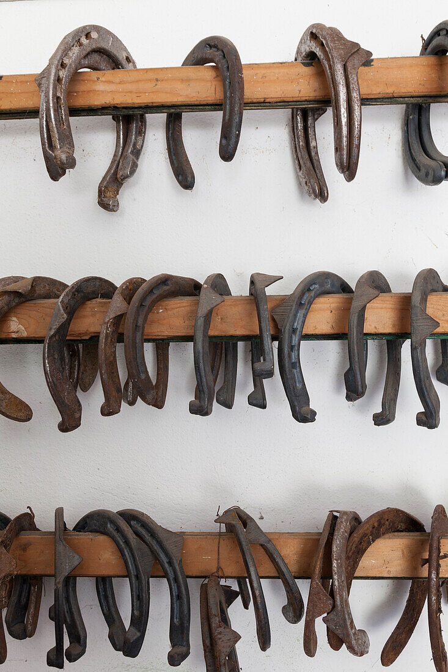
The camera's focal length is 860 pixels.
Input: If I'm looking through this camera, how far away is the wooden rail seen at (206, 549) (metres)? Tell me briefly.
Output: It's roughly 0.779 m from the lens.
